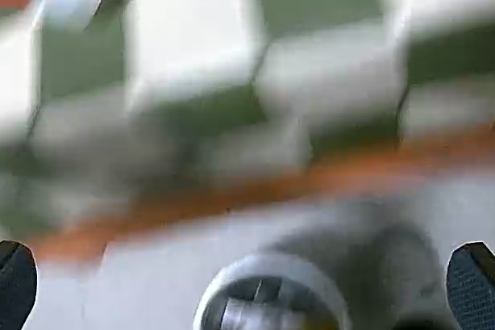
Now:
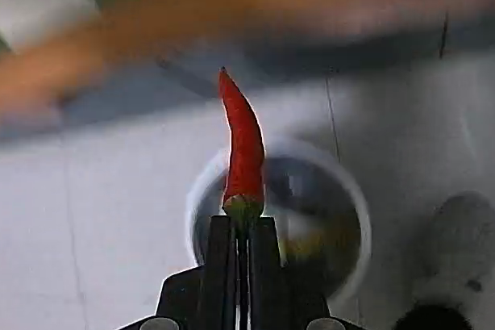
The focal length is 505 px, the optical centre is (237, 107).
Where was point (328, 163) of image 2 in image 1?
[312, 282]
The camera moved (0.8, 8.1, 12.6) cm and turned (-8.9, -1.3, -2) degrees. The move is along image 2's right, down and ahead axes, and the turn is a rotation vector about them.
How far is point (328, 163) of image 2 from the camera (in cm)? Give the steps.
Match in image 1: (312, 282)
Lens distortion: too large to triangulate
Estimated depth ≈ 60.3 cm
